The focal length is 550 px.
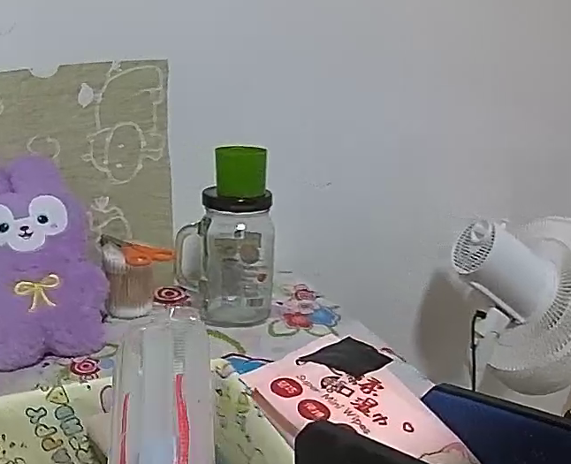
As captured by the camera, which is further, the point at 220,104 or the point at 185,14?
the point at 220,104

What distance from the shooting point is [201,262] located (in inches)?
22.35

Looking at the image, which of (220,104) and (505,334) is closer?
(220,104)

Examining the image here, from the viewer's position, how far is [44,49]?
1.759 feet

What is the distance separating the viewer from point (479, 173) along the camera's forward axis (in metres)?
0.909

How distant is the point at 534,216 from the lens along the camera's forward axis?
1.020m

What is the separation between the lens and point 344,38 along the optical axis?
71.5 cm

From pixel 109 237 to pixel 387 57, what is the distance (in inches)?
18.30

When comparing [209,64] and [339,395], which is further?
[209,64]

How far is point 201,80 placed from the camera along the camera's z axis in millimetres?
637

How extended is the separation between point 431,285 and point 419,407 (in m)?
0.814

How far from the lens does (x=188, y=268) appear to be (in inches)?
22.57

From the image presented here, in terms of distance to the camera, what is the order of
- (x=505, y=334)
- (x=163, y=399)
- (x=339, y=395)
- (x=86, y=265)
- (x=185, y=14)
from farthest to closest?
(x=505, y=334) > (x=185, y=14) > (x=86, y=265) > (x=339, y=395) > (x=163, y=399)

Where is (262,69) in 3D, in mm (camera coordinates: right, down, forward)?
(-20, -207, 671)

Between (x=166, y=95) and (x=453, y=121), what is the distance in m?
0.466

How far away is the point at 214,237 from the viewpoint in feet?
1.816

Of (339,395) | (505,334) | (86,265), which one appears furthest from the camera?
(505,334)

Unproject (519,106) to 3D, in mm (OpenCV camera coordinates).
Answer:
(429, -252, 918)

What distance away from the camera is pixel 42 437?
0.883 ft

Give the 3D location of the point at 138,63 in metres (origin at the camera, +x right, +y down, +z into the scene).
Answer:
(-0.154, -0.201, 0.594)

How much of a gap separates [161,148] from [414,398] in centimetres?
54.1

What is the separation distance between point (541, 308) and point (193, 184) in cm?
53.1

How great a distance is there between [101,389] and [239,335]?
0.920ft
